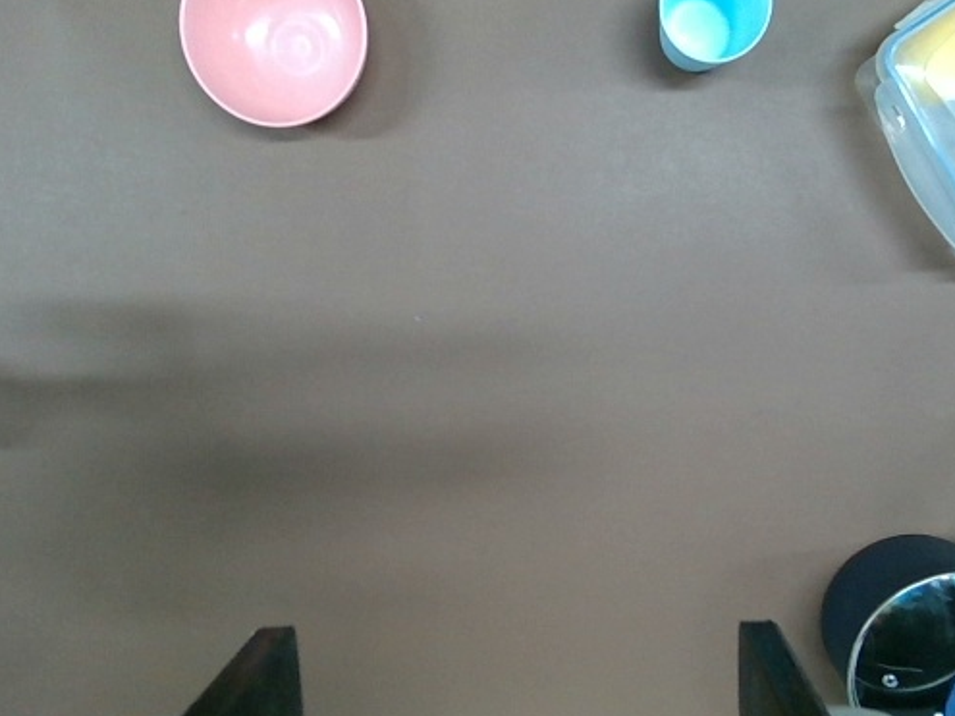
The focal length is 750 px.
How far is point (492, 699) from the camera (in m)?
0.684
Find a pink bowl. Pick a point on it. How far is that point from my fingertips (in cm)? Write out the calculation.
Where the fingertips would meet: pixel (522, 632), depth ≈ 16.4 cm
Pink bowl: pixel (272, 14), depth ≈ 56.8 cm
Ahead = object depth - fingertip depth = 56.8 - 16.4 = 40.4 cm
Right of the fingertips ≈ -21.8 cm
Down from the fingertips ≈ -32.5 cm
Straight-line distance = sqrt(ahead^2 + right^2 + down^2) = sqrt(40.4^2 + (-21.8)^2 + (-32.5)^2) = 56.2 cm
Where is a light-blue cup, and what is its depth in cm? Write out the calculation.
Position in the image: (714, 4)
Edges: (660, 8), (772, 8)
Size in pixels = 772 - 660 = 112 px
Physical size ≈ 8.5 cm
Distance from the camera = focal length * physical size / size in pixels = 750 * 8.5 / 112 = 56.9 cm
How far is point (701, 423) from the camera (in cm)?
63.6
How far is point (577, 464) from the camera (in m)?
0.643
